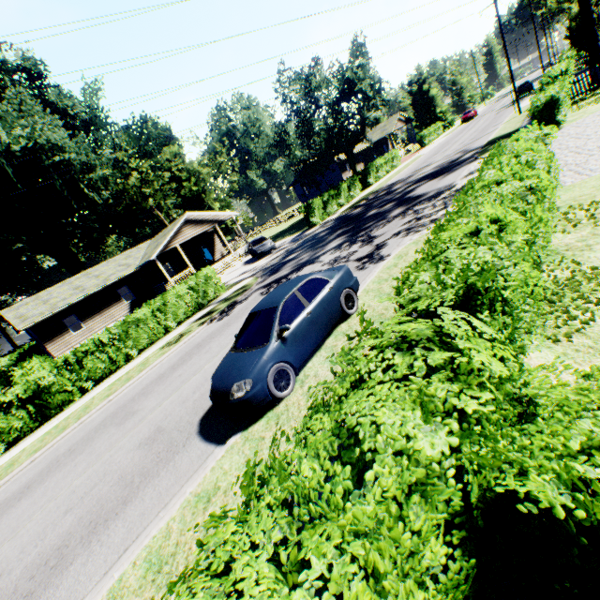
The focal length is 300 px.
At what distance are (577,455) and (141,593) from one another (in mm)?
5260

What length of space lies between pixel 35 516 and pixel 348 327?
875cm

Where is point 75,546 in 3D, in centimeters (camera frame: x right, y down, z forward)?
(-416, 456, 556)

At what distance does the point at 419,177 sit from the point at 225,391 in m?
23.8

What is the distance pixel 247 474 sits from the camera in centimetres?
228

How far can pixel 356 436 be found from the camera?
221cm

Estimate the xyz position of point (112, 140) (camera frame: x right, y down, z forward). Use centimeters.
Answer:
(-2942, -2514, 4719)

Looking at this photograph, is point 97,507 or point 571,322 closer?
point 571,322

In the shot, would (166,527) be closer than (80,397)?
Yes

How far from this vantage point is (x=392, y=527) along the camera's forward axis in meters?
1.56

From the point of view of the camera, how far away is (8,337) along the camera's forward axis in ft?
152

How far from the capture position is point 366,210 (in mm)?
22250

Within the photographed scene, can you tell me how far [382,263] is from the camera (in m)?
10.5

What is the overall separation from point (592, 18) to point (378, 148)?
1547 inches

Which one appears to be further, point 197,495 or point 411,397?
point 197,495

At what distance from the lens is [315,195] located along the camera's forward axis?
52406 millimetres

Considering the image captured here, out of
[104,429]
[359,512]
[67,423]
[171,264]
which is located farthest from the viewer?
[171,264]

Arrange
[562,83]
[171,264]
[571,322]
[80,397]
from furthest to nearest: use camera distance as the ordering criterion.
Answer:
[171,264] > [562,83] > [80,397] > [571,322]

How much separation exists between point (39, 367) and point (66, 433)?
6.35 metres

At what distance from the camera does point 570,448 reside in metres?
2.01

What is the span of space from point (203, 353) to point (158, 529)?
23.2 feet

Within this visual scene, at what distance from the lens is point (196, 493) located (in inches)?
200

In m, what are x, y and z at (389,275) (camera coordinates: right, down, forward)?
(2.78, -0.77, 9.31)
